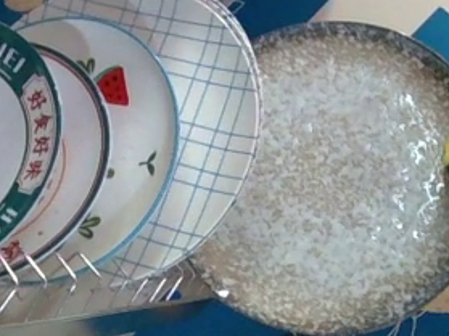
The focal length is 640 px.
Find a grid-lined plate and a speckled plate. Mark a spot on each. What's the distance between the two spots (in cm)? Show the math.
Grid-lined plate: pixel (210, 65), depth: about 49.1 cm
Speckled plate: pixel (345, 233), depth: about 51.9 cm
Offset in the image plane: about 17.3 cm
Depth offset = 51.9 - 49.1 = 2.8 cm
Distance = sqrt(offset in the image plane^2 + depth offset^2) = sqrt(17.3^2 + 2.8^2) = 17.5 cm
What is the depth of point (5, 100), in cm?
38.6
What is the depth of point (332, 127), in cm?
55.2
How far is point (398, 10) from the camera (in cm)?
77.3
